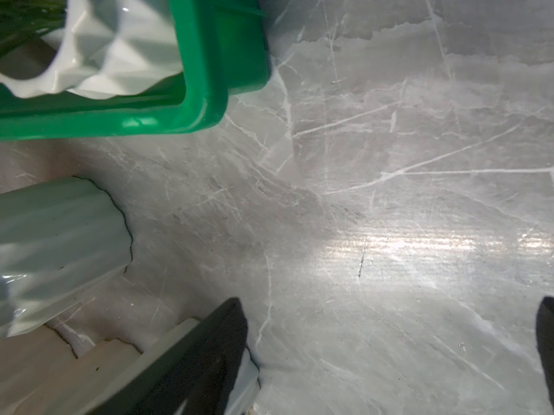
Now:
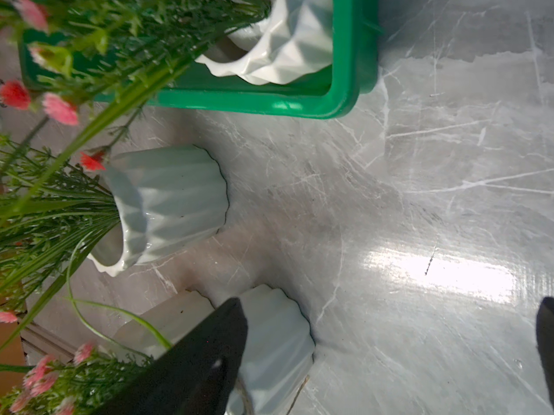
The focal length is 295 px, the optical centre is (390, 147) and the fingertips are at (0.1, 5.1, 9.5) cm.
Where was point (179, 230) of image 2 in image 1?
[61, 283]
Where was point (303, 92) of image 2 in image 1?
[163, 101]
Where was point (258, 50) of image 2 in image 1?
[64, 57]
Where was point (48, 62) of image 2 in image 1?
out of view
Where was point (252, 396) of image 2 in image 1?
out of view
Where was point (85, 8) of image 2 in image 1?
out of view
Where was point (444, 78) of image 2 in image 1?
[343, 61]
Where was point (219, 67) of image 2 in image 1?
[22, 86]
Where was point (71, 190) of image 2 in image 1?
out of view
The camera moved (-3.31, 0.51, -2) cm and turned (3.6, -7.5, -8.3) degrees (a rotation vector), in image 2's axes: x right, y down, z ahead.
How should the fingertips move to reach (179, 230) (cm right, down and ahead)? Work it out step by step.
Match in image 1: (61, 283)
Lens distortion: small
With the camera's turn undone = (61, 283) rotated by (-3.6, 7.5, 8.3) degrees = (116, 245)
Parallax in x = 116 − 179 = -63 px
Pixels from centre = 116 − 390 = -274 px
Depth = (focal length × move right − pixels from centre × move ahead) ÷ parallax = (295 × (-3.31) − (-274) × (-2)) ÷ (-63) = (-976.45 − 548) ÷ (-63) = -1524.45 ÷ (-63) = 24.2 cm
Right of the camera ≈ -17.4 cm
Down from the camera ≈ 6.4 cm
Offset = (right, down, depth) − fingertips = (-17.4, 6.4, 24.2) − (0.1, 5.1, 9.5) = (-17.5, 1.3, 14.7) cm
Would the fingertips close on that exact spot? no
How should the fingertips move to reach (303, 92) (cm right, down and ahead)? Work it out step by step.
Match in image 1: (163, 101)
Lens distortion: small
With the camera's turn undone = (163, 101) rotated by (-3.6, 7.5, 8.3) degrees = (228, 96)
Parallax in x = 228 − 303 = -75 px
Pixels from centre = 228 − 390 = -162 px
Depth = (focal length × move right − pixels from centre × move ahead) ÷ parallax = (295 × (-3.31) − (-162) × (-2)) ÷ (-75) = (-976.45 − 324) ÷ (-75) = -1300.45 ÷ (-75) = 17.3 cm
Right of the camera ≈ -5.1 cm
Down from the camera ≈ -3.0 cm
Offset = (right, down, depth) − fingertips = (-5.1, -3.0, 17.3) − (0.1, 5.1, 9.5) = (-5.2, -8.1, 7.8) cm
Would the fingertips close on that exact spot? no
